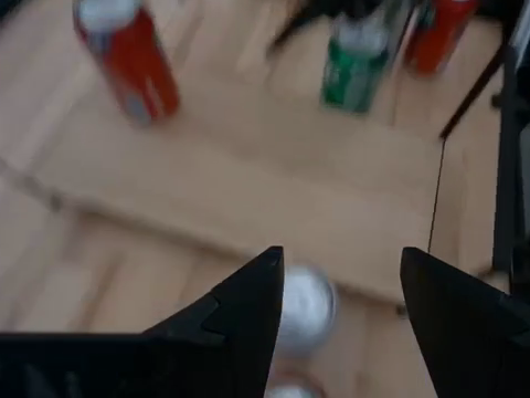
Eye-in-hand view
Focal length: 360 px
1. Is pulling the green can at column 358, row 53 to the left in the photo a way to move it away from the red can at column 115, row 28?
no
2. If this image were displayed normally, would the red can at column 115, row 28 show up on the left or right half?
left
